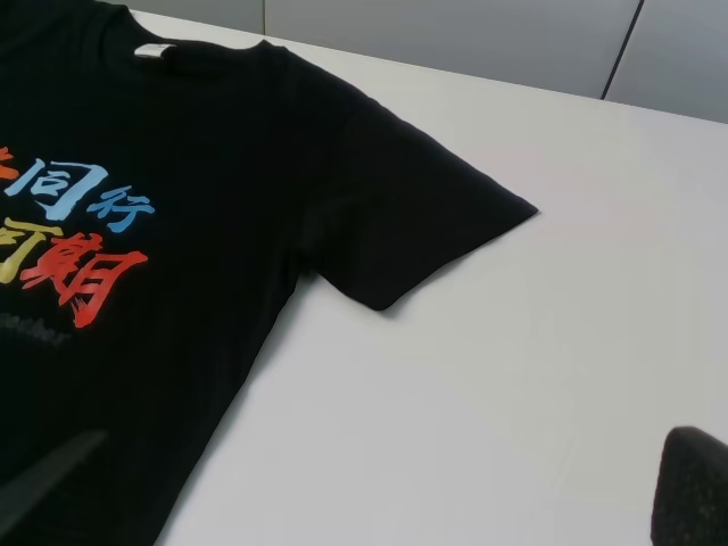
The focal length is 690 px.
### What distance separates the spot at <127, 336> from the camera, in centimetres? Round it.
42 centimetres

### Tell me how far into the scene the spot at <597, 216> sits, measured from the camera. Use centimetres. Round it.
54 centimetres

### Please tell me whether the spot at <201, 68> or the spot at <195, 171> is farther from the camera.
The spot at <201, 68>

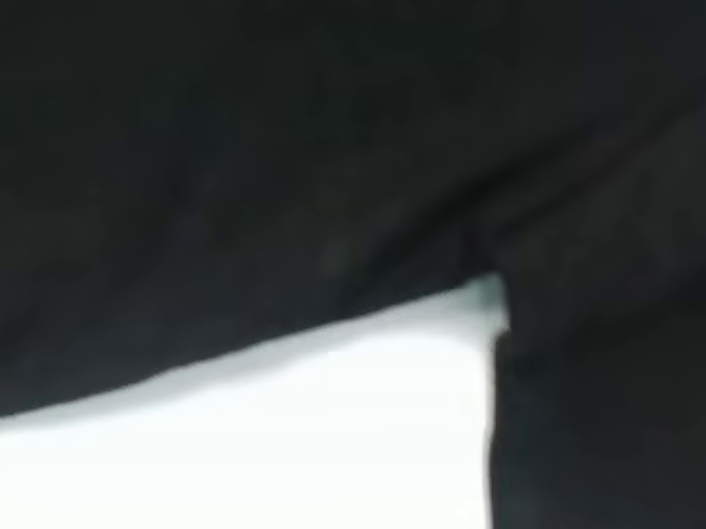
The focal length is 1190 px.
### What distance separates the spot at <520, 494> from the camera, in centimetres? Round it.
22 centimetres

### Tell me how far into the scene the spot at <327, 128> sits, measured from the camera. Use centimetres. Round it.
20 centimetres

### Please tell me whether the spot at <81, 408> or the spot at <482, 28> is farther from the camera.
The spot at <81, 408>

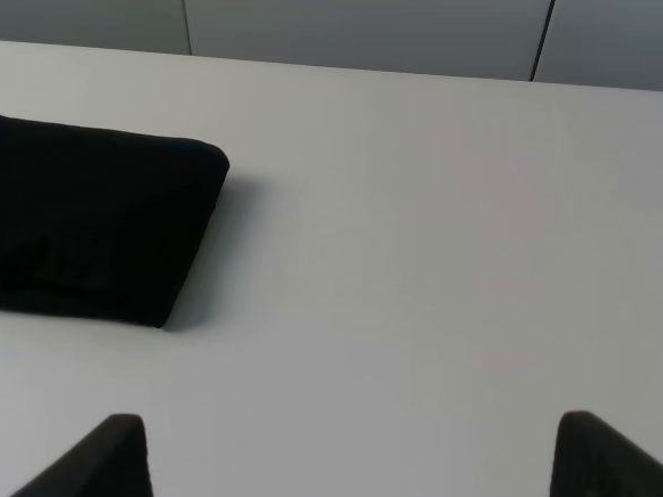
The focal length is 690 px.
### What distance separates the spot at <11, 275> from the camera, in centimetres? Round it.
45 centimetres

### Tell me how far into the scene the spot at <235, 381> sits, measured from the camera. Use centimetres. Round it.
42 centimetres

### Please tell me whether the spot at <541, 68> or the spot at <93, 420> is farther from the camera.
The spot at <541, 68>

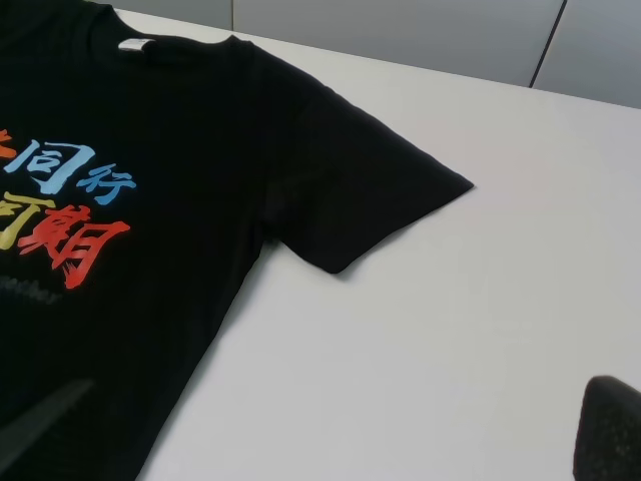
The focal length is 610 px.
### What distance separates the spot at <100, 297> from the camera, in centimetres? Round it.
41 centimetres

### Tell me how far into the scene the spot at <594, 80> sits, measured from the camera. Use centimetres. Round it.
76 centimetres

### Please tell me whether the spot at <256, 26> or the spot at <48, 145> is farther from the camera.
The spot at <256, 26>

